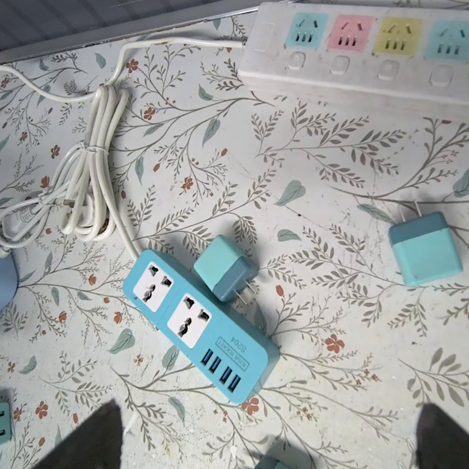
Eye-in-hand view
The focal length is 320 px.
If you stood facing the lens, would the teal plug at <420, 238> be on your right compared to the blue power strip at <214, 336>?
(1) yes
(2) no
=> 2
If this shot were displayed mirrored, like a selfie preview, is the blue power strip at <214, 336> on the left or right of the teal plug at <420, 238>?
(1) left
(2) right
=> 2
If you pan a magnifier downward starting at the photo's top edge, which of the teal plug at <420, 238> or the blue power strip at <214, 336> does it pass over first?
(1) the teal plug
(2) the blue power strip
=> 1
